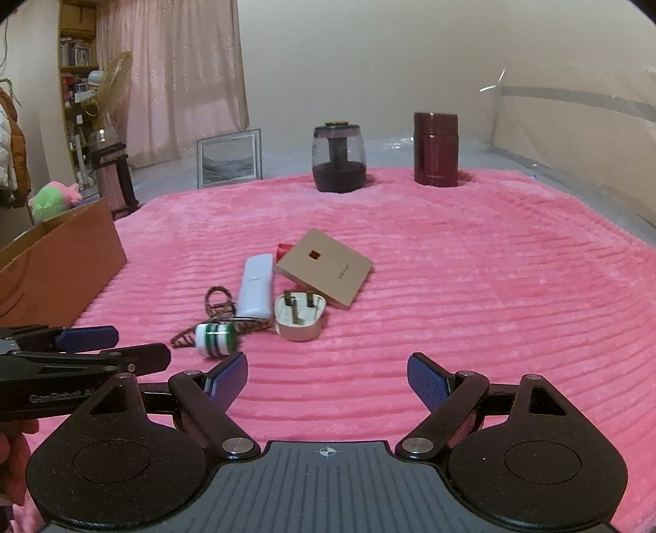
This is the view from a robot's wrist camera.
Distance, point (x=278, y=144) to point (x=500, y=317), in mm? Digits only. 1329
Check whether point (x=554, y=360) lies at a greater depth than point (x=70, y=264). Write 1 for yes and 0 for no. 0
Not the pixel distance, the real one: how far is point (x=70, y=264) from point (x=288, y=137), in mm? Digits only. 1209
